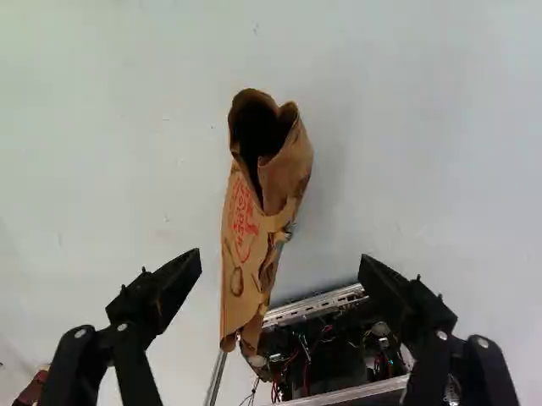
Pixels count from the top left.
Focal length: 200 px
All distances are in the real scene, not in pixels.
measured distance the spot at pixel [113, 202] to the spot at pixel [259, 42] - 0.535 meters
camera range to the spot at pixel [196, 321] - 0.716 meters
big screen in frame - 0
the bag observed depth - 0.208 meters
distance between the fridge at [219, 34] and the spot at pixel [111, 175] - Not in this picture
